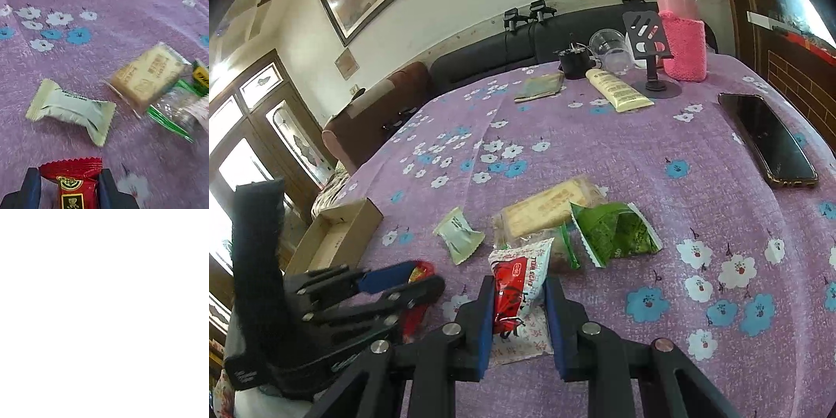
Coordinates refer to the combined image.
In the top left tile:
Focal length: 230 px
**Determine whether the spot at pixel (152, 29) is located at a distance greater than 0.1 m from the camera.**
yes

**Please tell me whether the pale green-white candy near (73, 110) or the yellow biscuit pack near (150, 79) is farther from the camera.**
the yellow biscuit pack

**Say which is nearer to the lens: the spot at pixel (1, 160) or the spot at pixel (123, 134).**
the spot at pixel (1, 160)

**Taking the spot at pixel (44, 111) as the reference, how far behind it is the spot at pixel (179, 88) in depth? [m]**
around 0.029 m

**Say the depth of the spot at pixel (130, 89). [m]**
around 0.173 m

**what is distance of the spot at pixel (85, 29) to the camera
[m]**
around 0.223 m

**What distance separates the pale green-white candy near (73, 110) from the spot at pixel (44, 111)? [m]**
around 0.019 m

